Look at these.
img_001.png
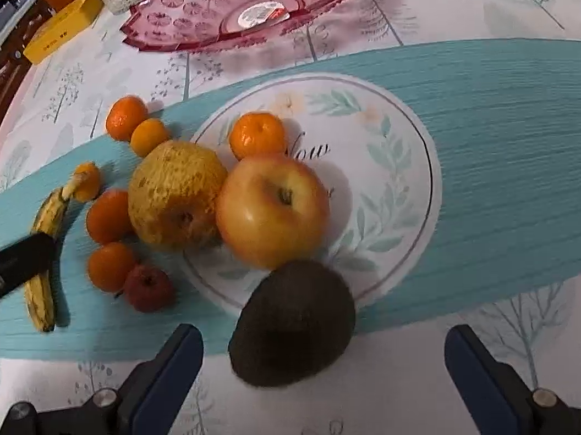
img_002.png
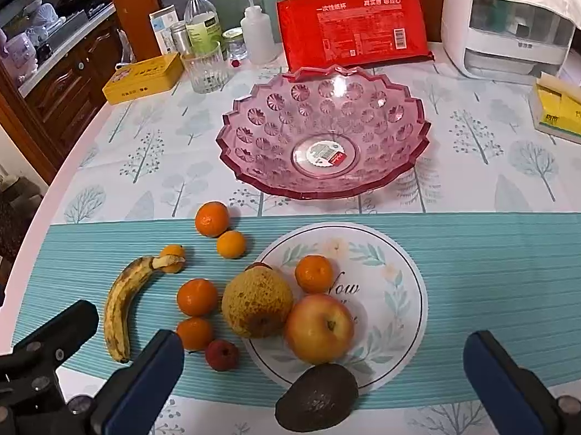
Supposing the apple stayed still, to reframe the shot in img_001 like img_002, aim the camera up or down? up
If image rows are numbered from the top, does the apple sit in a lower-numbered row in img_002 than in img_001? no
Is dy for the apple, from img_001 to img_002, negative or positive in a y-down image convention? positive
